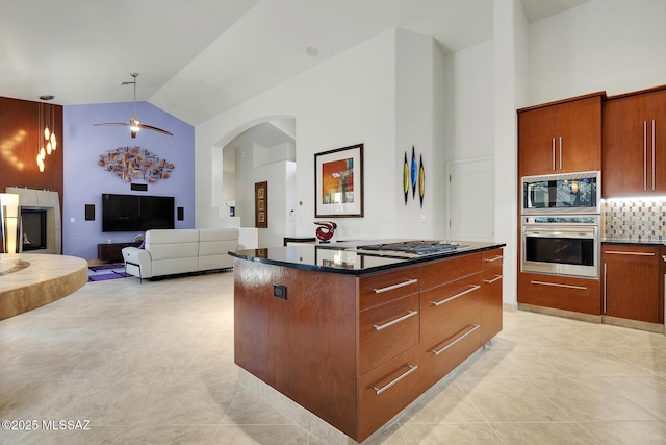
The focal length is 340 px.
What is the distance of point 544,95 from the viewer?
169 inches

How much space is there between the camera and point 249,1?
4.89 metres

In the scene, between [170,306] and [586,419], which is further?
[170,306]

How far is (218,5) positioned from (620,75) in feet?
17.4

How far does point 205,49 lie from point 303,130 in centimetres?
242

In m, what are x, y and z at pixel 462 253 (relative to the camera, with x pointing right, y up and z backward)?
(0.83, -0.20, -2.16)

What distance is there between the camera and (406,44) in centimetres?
486

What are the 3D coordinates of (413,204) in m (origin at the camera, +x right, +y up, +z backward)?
(1.20, 0.26, -4.99)

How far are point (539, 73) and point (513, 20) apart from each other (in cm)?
86

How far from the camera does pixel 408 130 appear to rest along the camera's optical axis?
489 centimetres

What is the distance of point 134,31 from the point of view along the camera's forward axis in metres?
5.22

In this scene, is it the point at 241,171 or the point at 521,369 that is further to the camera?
the point at 241,171

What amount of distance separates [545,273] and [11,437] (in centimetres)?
447

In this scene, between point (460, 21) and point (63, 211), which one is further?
point (63, 211)

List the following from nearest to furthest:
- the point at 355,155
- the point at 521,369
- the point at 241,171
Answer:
1. the point at 521,369
2. the point at 355,155
3. the point at 241,171

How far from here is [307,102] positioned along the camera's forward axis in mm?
6188

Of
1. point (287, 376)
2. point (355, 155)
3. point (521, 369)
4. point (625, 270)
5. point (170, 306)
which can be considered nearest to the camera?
point (287, 376)

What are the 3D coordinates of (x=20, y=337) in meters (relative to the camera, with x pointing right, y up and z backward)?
(-2.87, -1.05, -3.09)

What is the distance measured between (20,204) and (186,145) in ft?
13.5

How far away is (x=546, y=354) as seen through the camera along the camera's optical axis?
2662 mm

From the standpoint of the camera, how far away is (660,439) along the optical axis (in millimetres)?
1660

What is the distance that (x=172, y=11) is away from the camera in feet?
16.0

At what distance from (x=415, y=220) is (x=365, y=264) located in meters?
3.63
